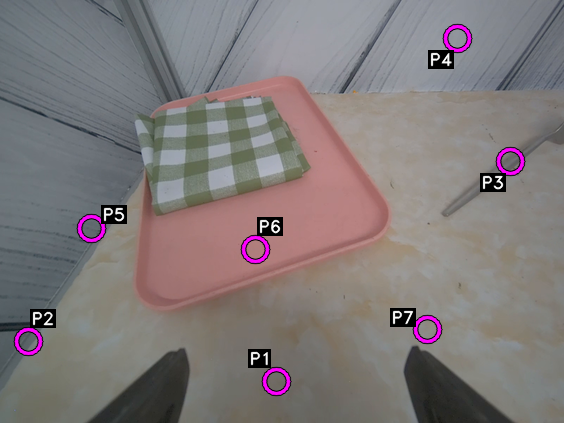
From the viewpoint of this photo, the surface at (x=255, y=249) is 201 millimetres away.
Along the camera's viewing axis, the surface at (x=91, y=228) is 301 millimetres out.
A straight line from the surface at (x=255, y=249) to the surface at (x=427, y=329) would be 137 millimetres long.
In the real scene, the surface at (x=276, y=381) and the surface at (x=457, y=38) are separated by 455 millimetres, point to point.
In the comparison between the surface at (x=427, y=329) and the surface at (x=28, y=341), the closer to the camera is the surface at (x=427, y=329).
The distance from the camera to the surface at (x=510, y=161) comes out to 237 millimetres.
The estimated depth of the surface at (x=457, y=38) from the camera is 336 millimetres.
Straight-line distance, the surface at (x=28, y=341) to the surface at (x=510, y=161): 515 millimetres.
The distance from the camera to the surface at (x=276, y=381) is 144 millimetres.
